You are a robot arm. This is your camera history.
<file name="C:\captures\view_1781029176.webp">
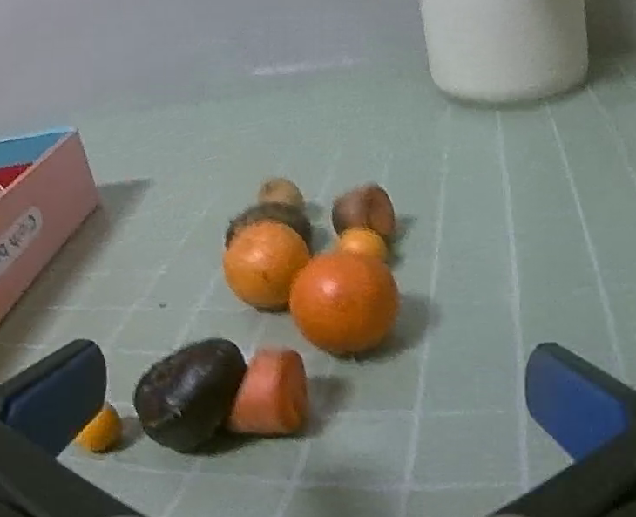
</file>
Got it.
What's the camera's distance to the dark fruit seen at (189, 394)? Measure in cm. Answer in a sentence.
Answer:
The z-distance from the camera to the dark fruit seen at (189, 394) is 21.6 cm.
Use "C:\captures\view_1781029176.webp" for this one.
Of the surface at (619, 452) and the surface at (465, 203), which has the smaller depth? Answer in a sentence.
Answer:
Of the surface at (619, 452) and the surface at (465, 203), the shallower in depth is the surface at (619, 452).
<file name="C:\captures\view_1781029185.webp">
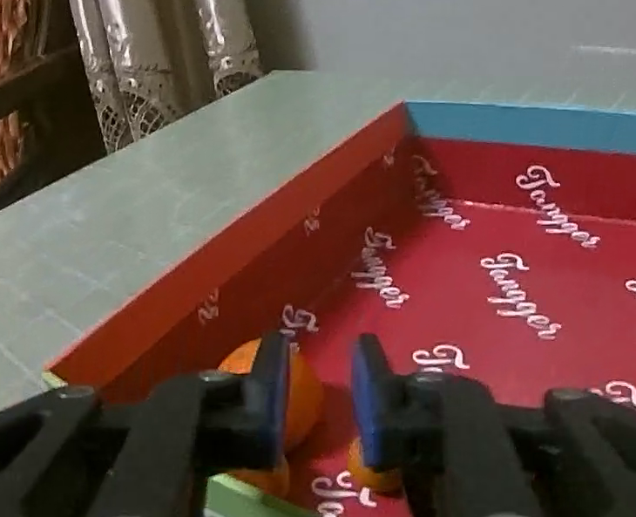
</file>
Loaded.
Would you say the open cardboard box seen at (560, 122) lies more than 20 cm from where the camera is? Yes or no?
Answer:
yes
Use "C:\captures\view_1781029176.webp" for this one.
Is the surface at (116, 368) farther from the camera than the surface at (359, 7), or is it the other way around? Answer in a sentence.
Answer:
Depth comparison of the surface at (116, 368) and the surface at (359, 7): the farther is the surface at (359, 7).
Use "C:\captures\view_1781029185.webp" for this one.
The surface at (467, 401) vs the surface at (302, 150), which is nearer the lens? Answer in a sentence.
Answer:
Comparing how far the surface at (467, 401) and the surface at (302, 150) are from the camera, the nearer is the surface at (467, 401).
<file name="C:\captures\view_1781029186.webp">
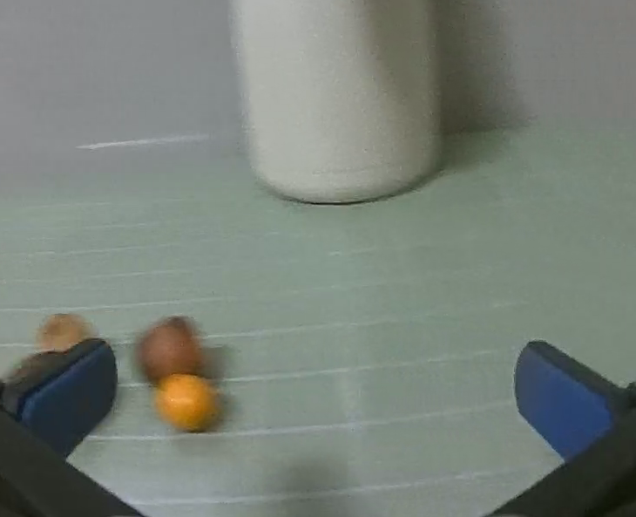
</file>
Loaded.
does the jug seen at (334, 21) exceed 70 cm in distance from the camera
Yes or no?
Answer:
no
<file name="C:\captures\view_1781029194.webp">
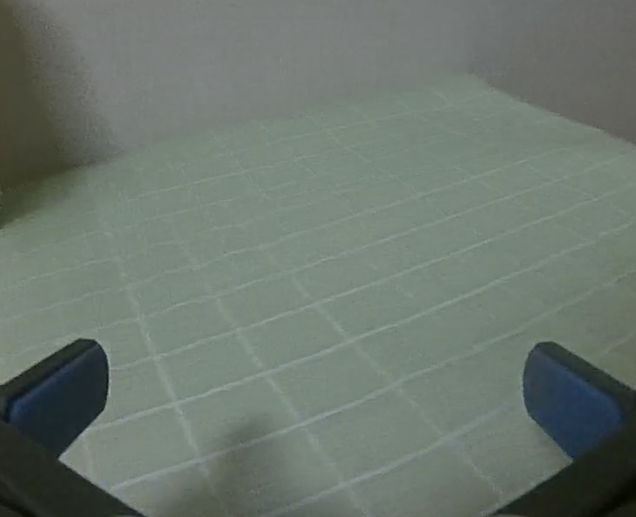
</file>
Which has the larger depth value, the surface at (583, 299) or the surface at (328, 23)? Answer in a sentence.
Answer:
Given the surface at (583, 299) and the surface at (328, 23), the farther one from the lens is the surface at (328, 23).
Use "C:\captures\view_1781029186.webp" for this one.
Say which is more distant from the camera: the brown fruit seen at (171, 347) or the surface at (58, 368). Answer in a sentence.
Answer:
Out of the brown fruit seen at (171, 347) and the surface at (58, 368), the one further from the camera is the brown fruit seen at (171, 347).
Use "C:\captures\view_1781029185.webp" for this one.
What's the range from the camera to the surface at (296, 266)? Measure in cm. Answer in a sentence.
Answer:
The camera is separated from the surface at (296, 266) by 28.1 cm.
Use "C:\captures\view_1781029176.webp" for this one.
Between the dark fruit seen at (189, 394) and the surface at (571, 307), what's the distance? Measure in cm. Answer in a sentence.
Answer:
The dark fruit seen at (189, 394) and the surface at (571, 307) sit about 15.5 cm from each other.
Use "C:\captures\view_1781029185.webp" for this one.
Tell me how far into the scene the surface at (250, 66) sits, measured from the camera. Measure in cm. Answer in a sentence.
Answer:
The camera depth at the surface at (250, 66) is 72.3 cm.
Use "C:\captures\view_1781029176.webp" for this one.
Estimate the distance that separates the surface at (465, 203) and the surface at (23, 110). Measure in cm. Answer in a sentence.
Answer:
The distance of the surface at (465, 203) from the surface at (23, 110) is about 60.6 cm.
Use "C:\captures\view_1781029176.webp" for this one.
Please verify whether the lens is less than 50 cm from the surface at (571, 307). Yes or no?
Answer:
yes
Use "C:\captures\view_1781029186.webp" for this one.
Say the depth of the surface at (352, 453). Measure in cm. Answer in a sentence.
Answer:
The surface at (352, 453) appears at a camera distance of 22.6 cm.
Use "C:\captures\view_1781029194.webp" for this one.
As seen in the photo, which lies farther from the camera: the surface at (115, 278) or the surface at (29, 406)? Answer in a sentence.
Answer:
Of the pair the surface at (115, 278) and the surface at (29, 406), the one farther out is the surface at (115, 278).
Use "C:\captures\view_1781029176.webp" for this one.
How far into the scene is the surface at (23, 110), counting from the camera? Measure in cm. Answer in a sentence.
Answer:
The range from the camera to the surface at (23, 110) is 73.2 cm.
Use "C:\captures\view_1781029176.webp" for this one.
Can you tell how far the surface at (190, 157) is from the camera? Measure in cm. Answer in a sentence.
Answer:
The camera's distance to the surface at (190, 157) comes out to 49.9 cm.
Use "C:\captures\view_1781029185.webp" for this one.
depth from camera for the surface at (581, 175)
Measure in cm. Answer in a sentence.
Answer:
The surface at (581, 175) is at a depth of 29.8 cm.
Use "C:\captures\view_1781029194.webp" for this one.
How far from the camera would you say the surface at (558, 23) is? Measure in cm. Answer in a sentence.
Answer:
The distance between the lens and the surface at (558, 23) is 64.1 cm.
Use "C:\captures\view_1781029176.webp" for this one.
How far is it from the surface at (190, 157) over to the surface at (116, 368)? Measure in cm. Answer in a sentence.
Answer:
In the real scene, the surface at (190, 157) and the surface at (116, 368) are separated by 25.4 cm, point to point.
